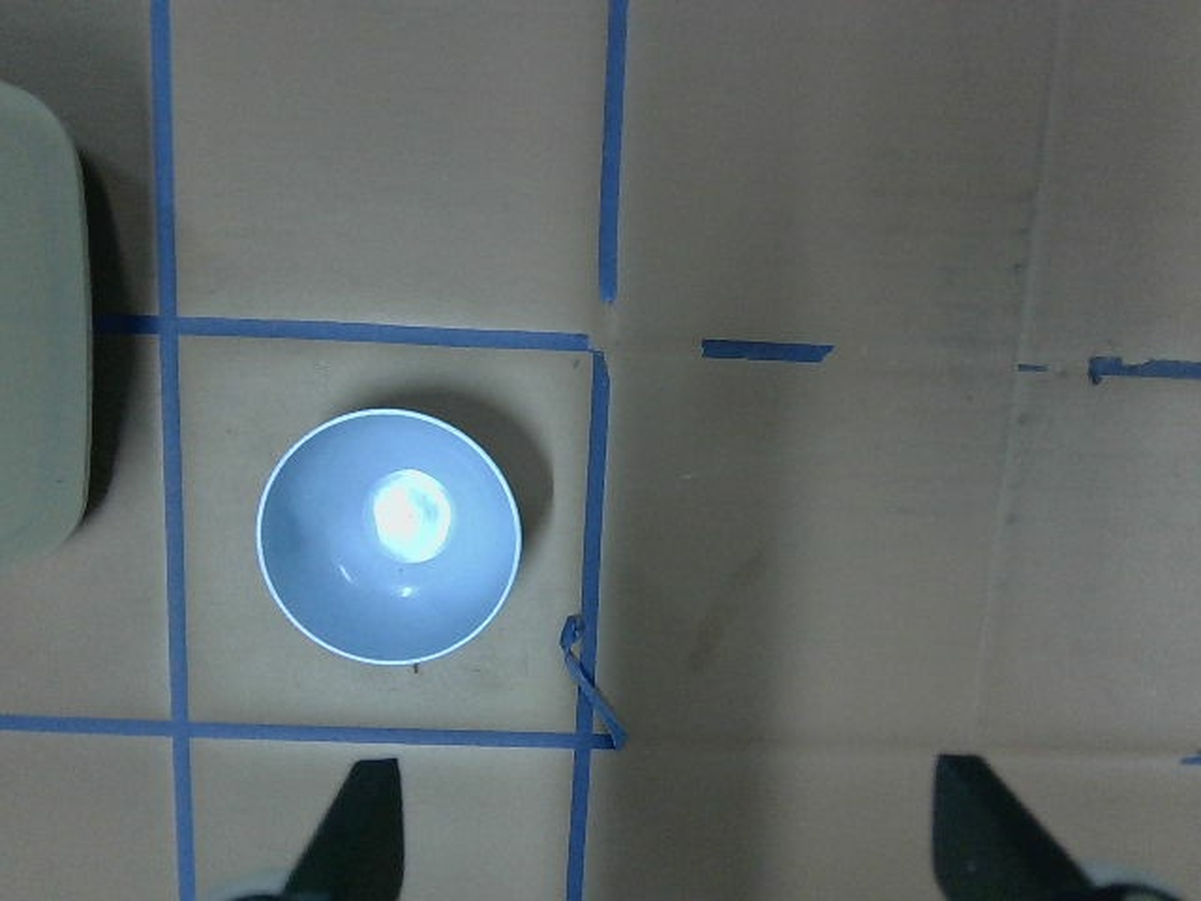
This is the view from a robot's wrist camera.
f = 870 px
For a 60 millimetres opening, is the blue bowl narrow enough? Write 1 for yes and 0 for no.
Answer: 0
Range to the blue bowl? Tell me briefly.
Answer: Somewhere near 496 millimetres.
